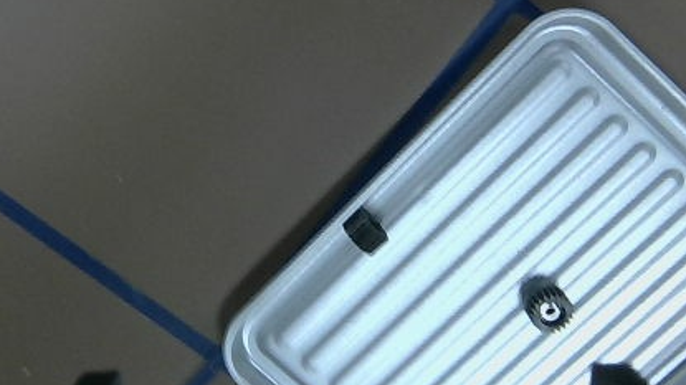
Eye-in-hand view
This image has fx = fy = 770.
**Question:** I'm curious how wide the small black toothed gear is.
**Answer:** About 2.1 cm.

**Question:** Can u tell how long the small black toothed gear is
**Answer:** Around 3.0 cm, longest side.

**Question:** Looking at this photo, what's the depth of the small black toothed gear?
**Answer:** I'd say 39.0 cm.

